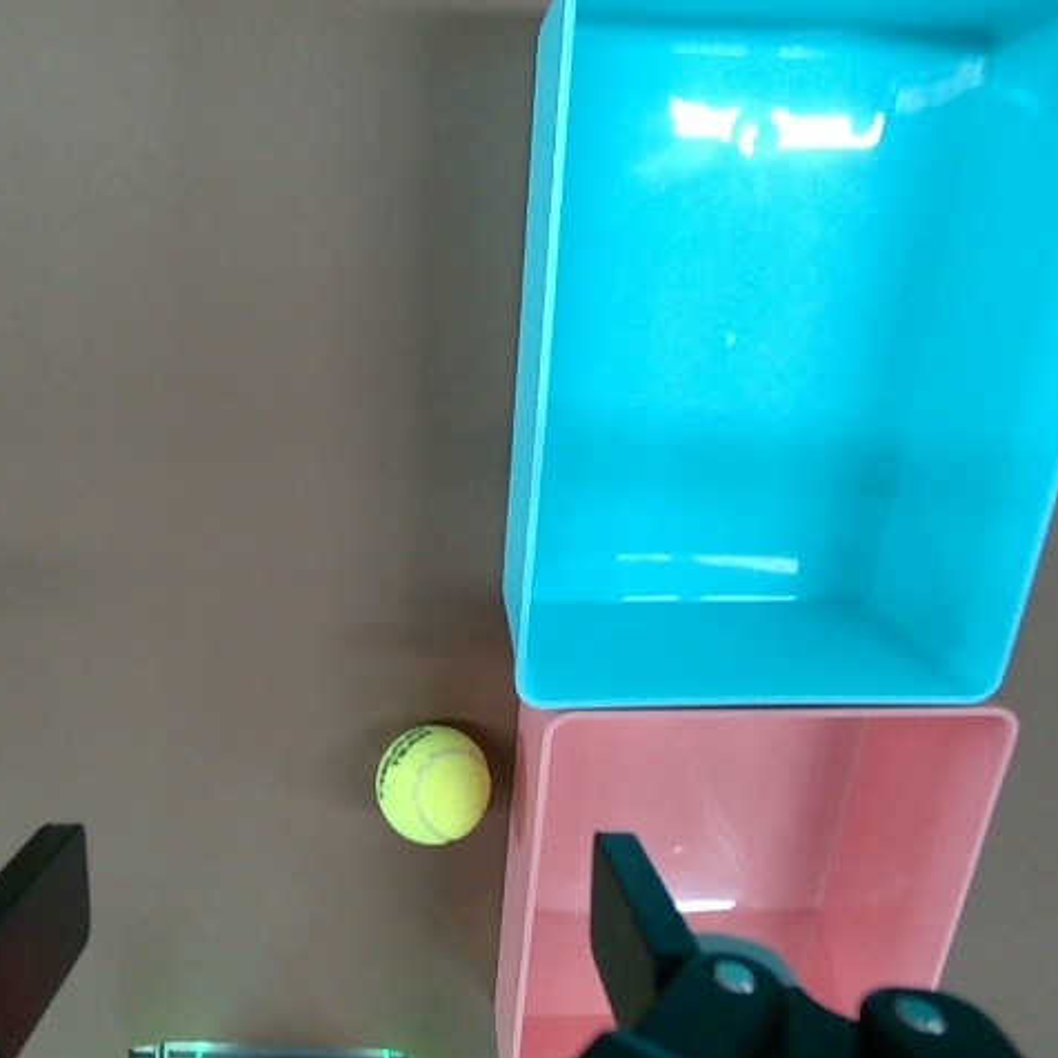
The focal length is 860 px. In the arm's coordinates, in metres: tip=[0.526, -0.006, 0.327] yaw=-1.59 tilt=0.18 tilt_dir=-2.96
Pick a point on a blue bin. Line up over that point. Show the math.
Blue bin: pixel (821, 221)
Spot straight below the gripper: (355, 474)
Gap right in the image ≈ 0.244 m
Gap up in the image ≈ 0.129 m
Image right, in the arm's axes = (cos(yaw), sin(yaw)) = (cos(-1.59), sin(-1.59)) = (-0.019, -1.000)
Image up, in the arm's axes = (-sin(yaw), cos(yaw)) = (1.000, -0.019)
Move = gap right * image right + gap up * image up = 0.244 * (-0.019, -1.000) + 0.129 * (1.000, -0.019) = (0.124, -0.246) m
New position = tip + move = (0.526, -0.006) + (0.124, -0.246) = (0.650, -0.252) m
Distance to move = sqrt(0.124^2 + (-0.246)^2) = 0.275 m
Lined up to begin with (within 0.02 m)? 0.275 >= 0.02, so no
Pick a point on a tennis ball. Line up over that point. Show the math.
Tennis ball: pixel (434, 779)
Spot straight below the gripper: (355, 474)
Gap right in the image ≈ 0.040 m
Gap up in the image ≈ -0.169 m
Image right, in the arm's axes = (cos(yaw), sin(yaw)) = (cos(-1.59), sin(-1.59)) = (-0.019, -1.000)
Image up, in the arm's axes = (-sin(yaw), cos(yaw)) = (1.000, -0.019)
Move = gap right * image right + gap up * image up = 0.040 * (-0.019, -1.000) + (-0.169) * (1.000, -0.019) = (-0.170, -0.037) m
New position = tip + move = (0.526, -0.006) + (-0.170, -0.037) = (0.356, -0.043) m
Distance to move = sqrt((-0.170)^2 + (-0.037)^2) = 0.174 m
Lined up to begin with (within 0.02 m)? 0.174 >= 0.02, so no
